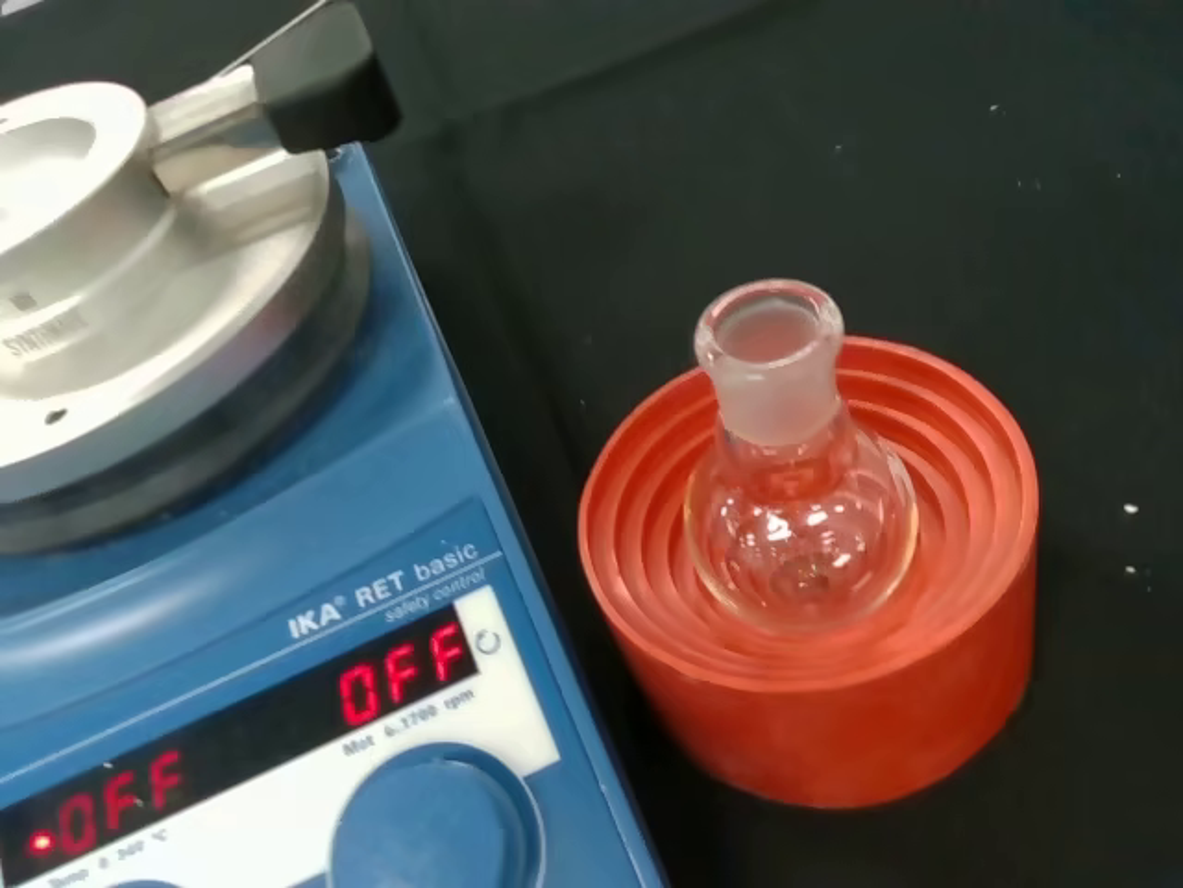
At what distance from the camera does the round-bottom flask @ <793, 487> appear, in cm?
22.2 cm

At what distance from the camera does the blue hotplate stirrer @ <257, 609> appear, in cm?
24.1 cm

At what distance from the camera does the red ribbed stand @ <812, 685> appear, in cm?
20.5 cm

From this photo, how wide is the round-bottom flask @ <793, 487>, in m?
0.039 m

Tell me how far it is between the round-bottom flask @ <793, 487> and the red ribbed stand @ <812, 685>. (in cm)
3.9 cm

